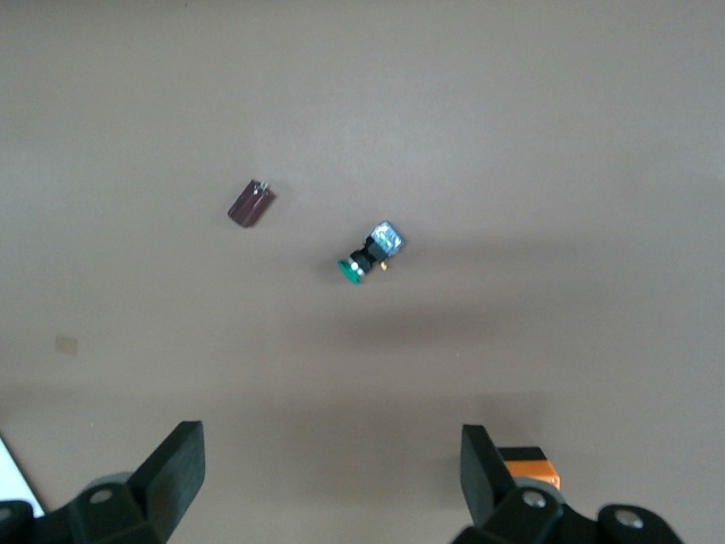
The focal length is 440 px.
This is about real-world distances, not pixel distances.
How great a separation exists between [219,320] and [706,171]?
602mm

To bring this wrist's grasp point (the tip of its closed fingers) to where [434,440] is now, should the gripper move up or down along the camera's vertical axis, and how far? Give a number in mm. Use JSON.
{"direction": "down", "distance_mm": 157}

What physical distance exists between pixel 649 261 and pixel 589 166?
0.444 feet

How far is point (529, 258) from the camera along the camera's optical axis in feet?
1.710

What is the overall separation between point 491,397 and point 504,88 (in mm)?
370

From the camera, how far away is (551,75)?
48.4cm

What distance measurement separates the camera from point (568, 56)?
1.574ft

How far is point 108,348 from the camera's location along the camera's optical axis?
1.875 feet

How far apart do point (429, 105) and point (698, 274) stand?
0.374 meters

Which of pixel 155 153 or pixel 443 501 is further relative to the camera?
pixel 443 501

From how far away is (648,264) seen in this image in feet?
1.689

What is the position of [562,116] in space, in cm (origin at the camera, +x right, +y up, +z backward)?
(22.2, 17.8, -49.1)

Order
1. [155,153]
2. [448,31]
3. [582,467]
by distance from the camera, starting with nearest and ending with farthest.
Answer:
[448,31] < [155,153] < [582,467]

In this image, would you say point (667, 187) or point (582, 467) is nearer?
point (667, 187)

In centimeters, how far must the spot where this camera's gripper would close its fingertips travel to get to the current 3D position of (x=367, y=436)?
43.8

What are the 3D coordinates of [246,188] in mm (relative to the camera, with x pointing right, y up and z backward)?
(-137, 98, -505)

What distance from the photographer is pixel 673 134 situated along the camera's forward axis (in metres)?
0.488

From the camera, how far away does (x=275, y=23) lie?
1.609ft

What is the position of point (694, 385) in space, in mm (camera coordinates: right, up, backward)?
(408, -139, -538)

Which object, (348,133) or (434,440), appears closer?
(348,133)

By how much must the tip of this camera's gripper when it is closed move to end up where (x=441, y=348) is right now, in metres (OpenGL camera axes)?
(0.105, -0.033, -0.383)

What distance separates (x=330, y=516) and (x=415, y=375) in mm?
236

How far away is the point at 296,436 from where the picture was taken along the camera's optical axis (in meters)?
0.579

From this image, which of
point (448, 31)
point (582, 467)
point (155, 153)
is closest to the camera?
point (448, 31)

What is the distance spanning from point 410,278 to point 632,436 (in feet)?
1.151

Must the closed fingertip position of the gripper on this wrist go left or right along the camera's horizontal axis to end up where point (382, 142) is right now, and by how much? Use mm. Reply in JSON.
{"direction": "right", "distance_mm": 30}

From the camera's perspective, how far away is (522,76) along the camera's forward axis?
0.486m
